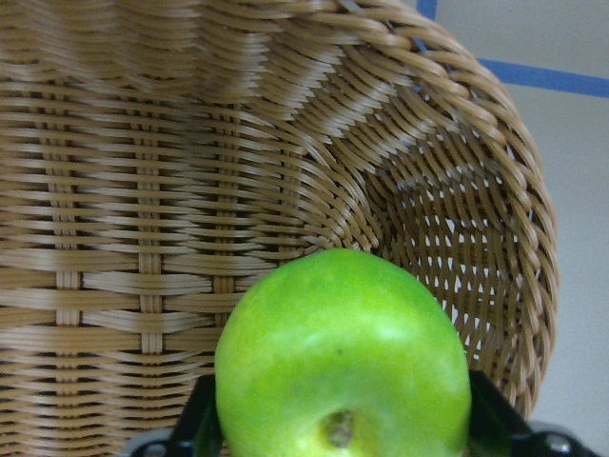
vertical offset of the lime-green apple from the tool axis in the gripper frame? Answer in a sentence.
In the wrist view, the vertical jog that puts the tool tip in line with the lime-green apple is 2.7 centimetres up.

